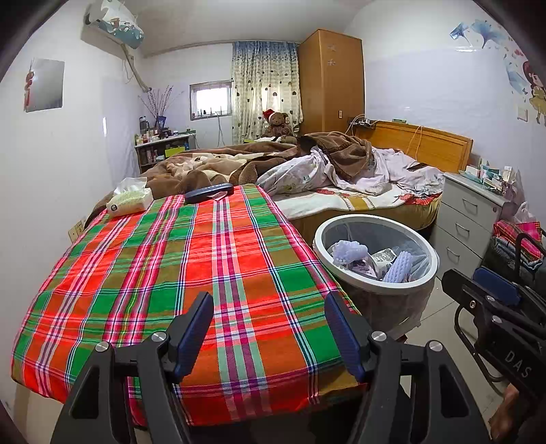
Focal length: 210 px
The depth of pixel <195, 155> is 160.1 centimeters.
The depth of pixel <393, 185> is 110.2 centimeters.
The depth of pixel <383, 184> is 97.5 centimeters.
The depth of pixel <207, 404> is 14.7 centimeters.
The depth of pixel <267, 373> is 17.2 centimeters.
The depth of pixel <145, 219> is 48.5 centimeters.
